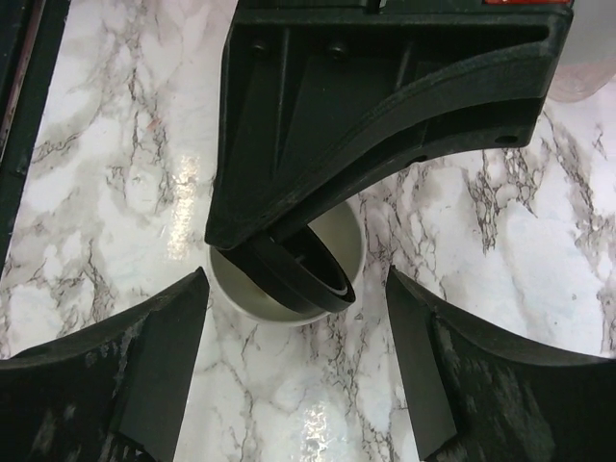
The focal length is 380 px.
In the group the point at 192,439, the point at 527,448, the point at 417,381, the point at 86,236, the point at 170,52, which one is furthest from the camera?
the point at 170,52

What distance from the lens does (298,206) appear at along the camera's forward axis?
0.147m

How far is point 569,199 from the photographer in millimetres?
325

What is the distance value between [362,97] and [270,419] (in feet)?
0.796

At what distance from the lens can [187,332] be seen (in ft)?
0.415

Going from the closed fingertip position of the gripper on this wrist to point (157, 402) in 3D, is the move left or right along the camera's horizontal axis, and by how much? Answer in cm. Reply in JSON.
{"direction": "left", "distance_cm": 3.6}

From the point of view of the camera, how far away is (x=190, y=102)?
1.052ft

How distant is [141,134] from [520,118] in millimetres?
286

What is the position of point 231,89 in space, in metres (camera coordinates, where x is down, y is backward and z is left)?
(-0.051, -0.135, 0.028)

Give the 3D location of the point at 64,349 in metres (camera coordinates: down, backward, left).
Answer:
(0.024, -0.077, 0.051)

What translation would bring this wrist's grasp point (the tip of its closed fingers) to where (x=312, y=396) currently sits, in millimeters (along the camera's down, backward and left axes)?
(102, -132, -7)

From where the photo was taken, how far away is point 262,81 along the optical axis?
0.449 feet

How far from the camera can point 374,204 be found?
0.313 metres

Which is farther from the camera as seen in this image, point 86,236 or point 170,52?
point 170,52

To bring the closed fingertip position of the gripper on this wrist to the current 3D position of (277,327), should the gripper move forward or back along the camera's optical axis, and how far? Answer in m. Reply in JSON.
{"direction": "forward", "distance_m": 0.140}

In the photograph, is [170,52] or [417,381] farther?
[170,52]

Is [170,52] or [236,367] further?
[170,52]

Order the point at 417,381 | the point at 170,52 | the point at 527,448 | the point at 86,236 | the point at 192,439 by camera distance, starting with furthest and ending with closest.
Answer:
1. the point at 170,52
2. the point at 86,236
3. the point at 192,439
4. the point at 417,381
5. the point at 527,448

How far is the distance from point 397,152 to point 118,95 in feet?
0.917

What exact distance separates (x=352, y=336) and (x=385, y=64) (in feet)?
0.717

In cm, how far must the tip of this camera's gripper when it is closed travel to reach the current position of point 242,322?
15.5

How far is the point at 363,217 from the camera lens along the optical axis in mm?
311

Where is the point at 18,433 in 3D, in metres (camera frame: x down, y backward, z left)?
(0.031, -0.058, 0.045)

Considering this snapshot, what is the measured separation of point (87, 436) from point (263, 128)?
0.339ft

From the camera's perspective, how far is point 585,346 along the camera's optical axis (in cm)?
30.2

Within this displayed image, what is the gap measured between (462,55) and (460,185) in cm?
23.1

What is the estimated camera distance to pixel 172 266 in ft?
0.963
